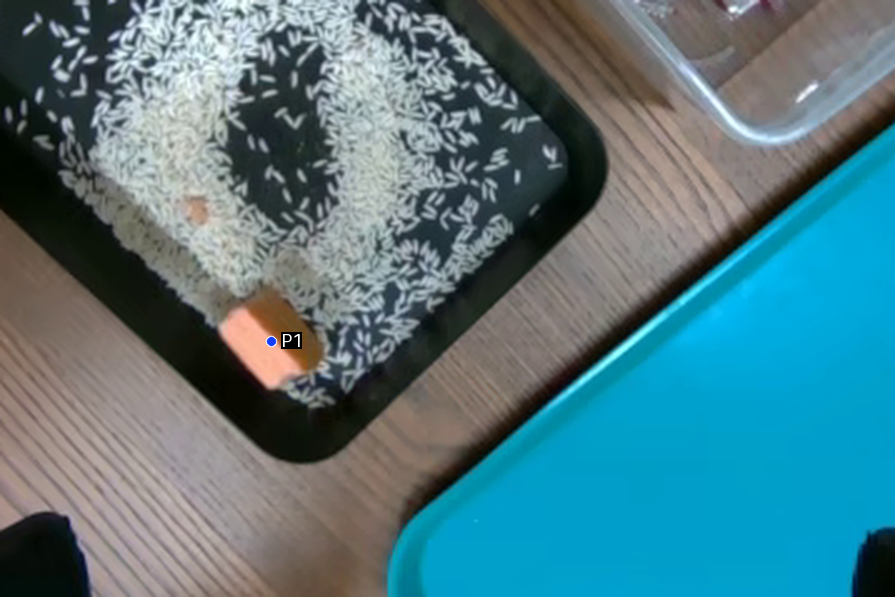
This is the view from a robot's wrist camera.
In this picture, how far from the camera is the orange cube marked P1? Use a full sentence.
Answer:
The orange cube marked P1 has a depth from the camera of 0.323 m.
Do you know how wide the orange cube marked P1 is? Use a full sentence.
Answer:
The width of the orange cube marked P1 is 0.038 m.
